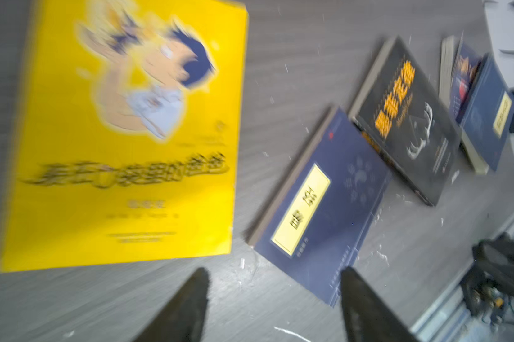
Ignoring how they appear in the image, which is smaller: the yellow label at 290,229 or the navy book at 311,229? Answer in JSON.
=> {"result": "yellow label"}
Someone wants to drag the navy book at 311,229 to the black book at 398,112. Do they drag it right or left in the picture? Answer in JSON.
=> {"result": "right"}
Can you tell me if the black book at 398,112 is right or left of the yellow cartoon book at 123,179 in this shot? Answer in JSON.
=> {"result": "right"}
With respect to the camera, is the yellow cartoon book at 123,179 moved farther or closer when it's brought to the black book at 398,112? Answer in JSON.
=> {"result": "farther"}
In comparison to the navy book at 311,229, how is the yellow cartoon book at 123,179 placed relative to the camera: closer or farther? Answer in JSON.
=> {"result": "closer"}
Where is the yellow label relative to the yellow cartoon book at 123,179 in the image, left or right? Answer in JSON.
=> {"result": "right"}
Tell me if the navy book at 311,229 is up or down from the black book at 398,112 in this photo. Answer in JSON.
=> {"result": "down"}
